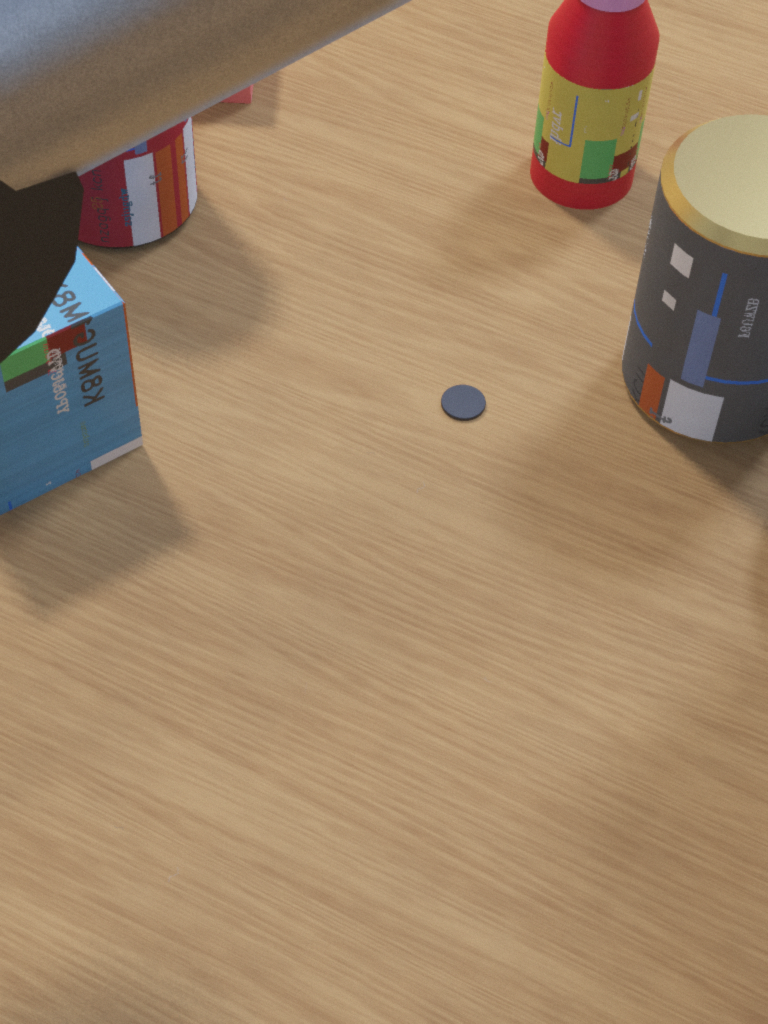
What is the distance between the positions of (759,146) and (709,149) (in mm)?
19

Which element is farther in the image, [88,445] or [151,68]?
[88,445]

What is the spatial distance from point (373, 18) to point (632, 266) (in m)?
0.39

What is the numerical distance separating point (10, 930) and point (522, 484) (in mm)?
254

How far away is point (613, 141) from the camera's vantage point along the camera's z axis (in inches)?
29.08

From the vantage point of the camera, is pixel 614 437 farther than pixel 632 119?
No

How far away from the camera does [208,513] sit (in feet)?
2.17

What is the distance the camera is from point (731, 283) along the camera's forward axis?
616 millimetres

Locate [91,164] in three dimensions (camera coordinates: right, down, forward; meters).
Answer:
(-0.065, -0.078, 0.388)

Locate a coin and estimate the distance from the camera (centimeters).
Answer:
(463, 402), 69.5 centimeters

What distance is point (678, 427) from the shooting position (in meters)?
0.68

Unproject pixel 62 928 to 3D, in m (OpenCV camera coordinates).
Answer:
(-0.103, 0.134, 0.558)

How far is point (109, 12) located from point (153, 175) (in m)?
0.37

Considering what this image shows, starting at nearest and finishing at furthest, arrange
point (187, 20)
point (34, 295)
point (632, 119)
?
point (187, 20) < point (34, 295) < point (632, 119)

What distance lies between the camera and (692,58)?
2.737 feet

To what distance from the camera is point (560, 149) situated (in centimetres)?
74.7

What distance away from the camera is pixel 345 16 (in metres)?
0.36

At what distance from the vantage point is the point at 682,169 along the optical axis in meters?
0.62
